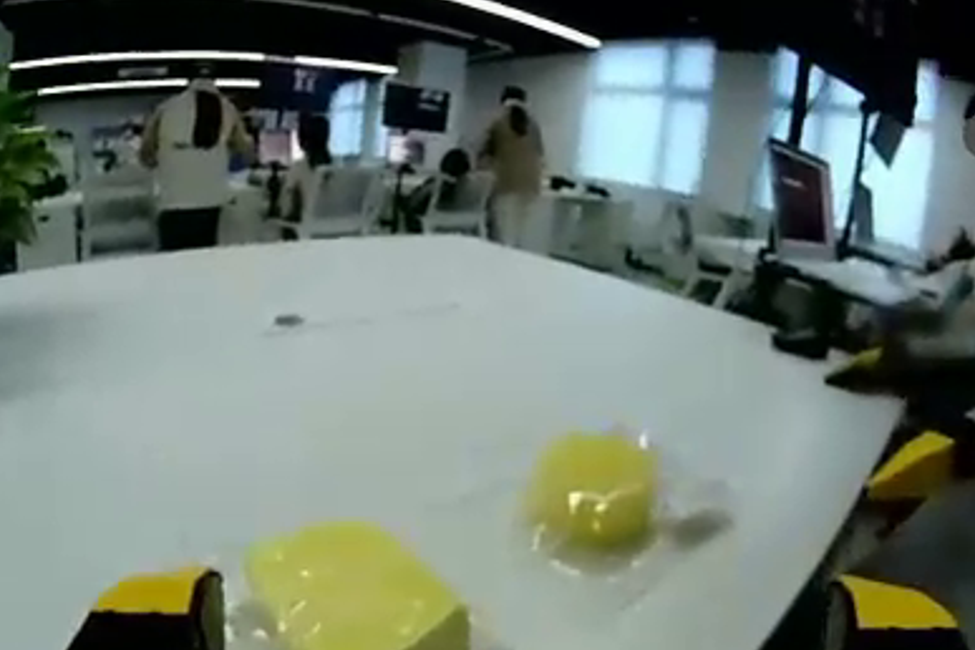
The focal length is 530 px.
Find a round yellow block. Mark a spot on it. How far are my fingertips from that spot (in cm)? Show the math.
Where the fingertips would meet: pixel (519, 539), depth ≈ 12.4 cm
Round yellow block: pixel (593, 487), depth ≈ 29.1 cm
Forward = object depth - fingertip depth = 29.1 - 12.4 = 16.7 cm
Right of the fingertips ≈ 3.8 cm
Down from the fingertips ≈ 3.6 cm
Distance = √(forward² + right² + down²) = √(16.7² + 3.8² + 3.6²) = 17.5 cm
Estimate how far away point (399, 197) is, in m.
3.607
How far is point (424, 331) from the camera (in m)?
0.637
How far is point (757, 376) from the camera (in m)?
0.611
